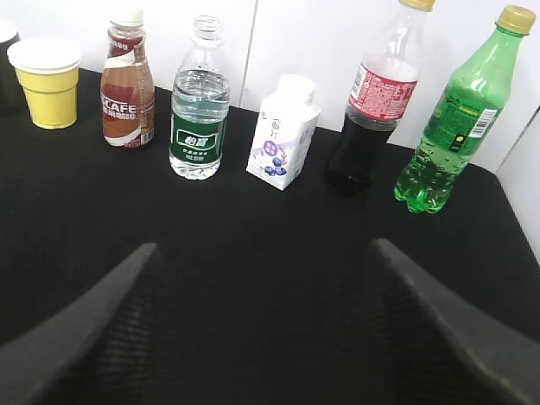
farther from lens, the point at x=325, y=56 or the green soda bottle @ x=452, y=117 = the point at x=325, y=56
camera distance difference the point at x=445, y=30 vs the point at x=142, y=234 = 0.135 metres
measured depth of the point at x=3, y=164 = 0.429 metres
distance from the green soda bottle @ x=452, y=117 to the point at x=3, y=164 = 0.456 metres
